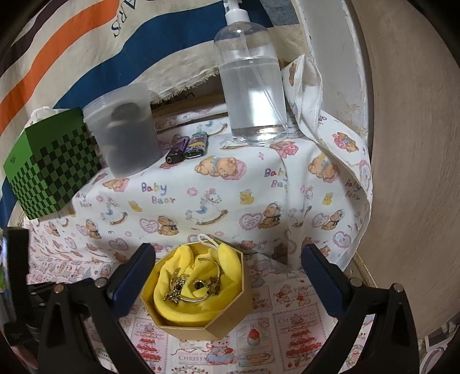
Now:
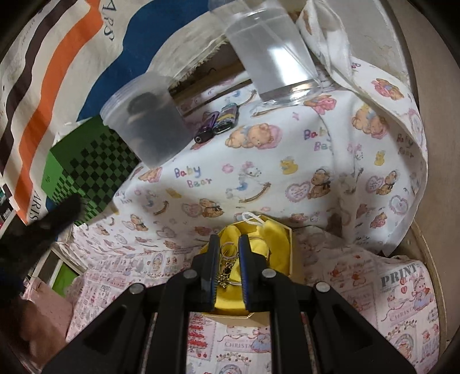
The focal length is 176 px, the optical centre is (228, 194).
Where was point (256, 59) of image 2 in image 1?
[237, 97]
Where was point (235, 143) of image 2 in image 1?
[203, 170]
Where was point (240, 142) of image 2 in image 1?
[208, 170]
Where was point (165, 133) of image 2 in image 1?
[139, 147]
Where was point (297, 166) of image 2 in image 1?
[253, 198]
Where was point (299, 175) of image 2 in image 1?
[253, 207]
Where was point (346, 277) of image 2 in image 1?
[291, 298]
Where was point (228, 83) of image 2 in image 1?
[204, 112]
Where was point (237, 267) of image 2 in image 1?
[188, 285]
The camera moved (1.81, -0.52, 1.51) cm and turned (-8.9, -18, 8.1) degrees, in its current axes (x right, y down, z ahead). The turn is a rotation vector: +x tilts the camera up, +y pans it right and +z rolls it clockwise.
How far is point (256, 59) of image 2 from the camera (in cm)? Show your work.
Match in image 1: (237, 97)
Lens distortion: too large to triangulate
Estimated depth ≈ 14.2 cm
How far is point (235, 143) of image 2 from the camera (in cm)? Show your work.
Match in image 1: (203, 170)
Lens distortion: small
With the camera's turn undone = (203, 170) rotated by (8.9, 18, -8.1) degrees = (253, 141)
Shift in x = 253 − 235 = 18 px
Pixels from centre = 253 − 228 = 25 px
Depth = (focal length × move right − pixels from centre × move ahead) / shift = (176 × 1.81 − 25 × 1.51) / 18 = (318.56 − 37.75) / 18 = 280.81 / 18 = 15.6 cm
